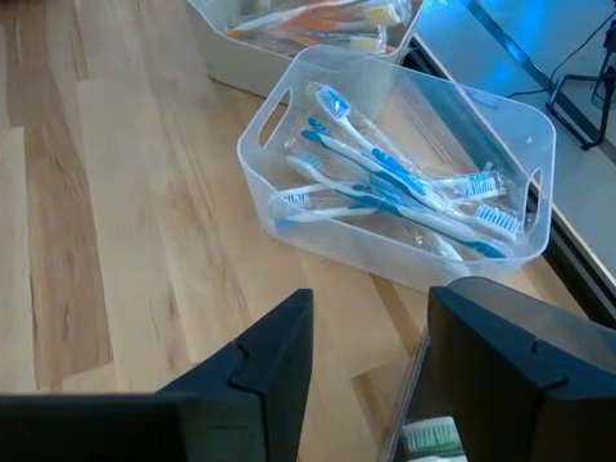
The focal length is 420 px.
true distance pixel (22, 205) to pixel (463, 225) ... 32.4 cm
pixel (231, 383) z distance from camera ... 6.1 cm
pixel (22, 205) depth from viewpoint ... 32.6 cm
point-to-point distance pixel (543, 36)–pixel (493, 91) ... 58.6 cm
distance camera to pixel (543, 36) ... 199.7 cm
